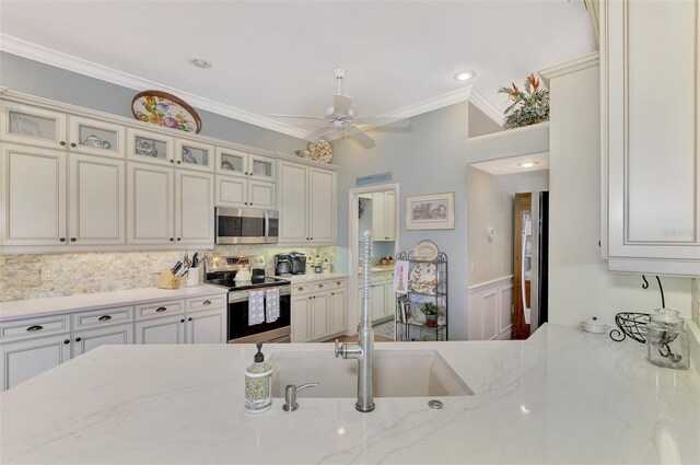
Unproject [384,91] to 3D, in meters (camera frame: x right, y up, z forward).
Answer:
(0.36, 1.47, 3.30)

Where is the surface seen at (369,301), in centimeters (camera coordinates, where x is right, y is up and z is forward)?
(6, -22, 103)

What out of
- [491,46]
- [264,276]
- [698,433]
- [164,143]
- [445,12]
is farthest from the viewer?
[264,276]

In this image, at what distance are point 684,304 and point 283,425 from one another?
6.25 ft

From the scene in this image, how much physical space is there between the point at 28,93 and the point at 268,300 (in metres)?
2.69

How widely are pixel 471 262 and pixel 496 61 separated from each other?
194 centimetres

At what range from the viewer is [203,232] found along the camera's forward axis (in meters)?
3.31

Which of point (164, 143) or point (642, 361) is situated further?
point (164, 143)

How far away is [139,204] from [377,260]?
388cm

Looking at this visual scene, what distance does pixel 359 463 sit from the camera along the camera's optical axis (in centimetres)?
69

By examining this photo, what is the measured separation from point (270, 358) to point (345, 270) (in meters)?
3.25

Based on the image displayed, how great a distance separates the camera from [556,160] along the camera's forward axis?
1.91 meters

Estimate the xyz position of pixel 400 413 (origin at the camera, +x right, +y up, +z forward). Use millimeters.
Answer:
(145, -513, 901)

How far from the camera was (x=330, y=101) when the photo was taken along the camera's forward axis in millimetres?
3574

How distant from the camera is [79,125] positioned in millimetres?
2590

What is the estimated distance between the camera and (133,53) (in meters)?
2.63

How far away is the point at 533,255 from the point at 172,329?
331 cm

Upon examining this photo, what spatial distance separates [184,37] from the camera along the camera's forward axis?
7.97ft

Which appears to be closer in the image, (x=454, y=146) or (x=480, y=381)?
(x=480, y=381)

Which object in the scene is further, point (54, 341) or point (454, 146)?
point (454, 146)

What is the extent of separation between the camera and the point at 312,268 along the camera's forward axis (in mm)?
4574

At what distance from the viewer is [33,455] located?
71 centimetres

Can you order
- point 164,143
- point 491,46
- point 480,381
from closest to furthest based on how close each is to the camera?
1. point 480,381
2. point 491,46
3. point 164,143
